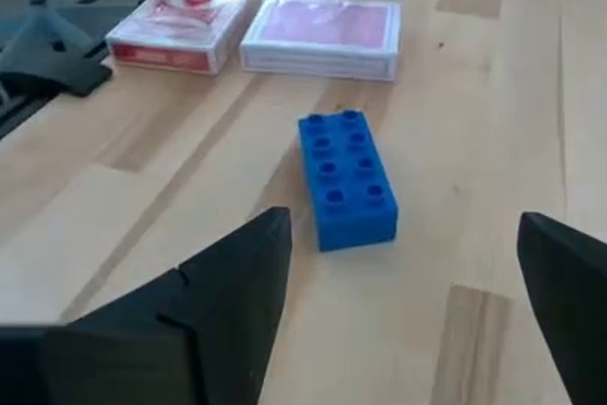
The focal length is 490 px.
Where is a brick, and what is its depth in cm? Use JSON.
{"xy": [346, 179], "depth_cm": 20.1}
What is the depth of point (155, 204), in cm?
21.5
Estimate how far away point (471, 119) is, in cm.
26.4
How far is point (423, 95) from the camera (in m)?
0.279
